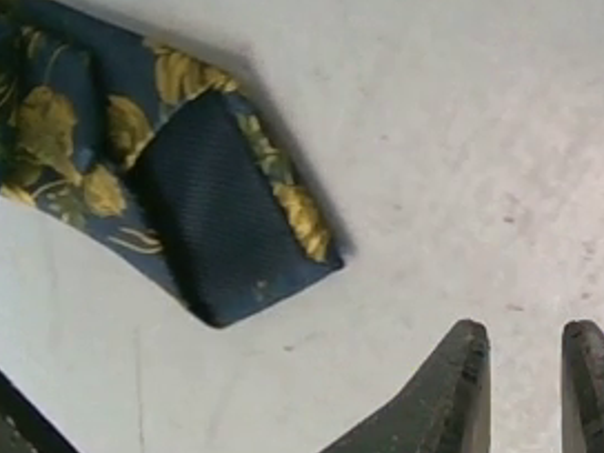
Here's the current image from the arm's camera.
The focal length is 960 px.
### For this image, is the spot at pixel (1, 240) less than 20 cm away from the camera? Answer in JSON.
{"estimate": false}

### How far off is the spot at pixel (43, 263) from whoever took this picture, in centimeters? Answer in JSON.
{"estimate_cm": 31.8}

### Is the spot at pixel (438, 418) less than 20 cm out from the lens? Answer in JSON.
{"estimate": true}

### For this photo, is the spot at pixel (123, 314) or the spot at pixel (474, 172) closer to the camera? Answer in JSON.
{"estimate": "spot at pixel (474, 172)"}

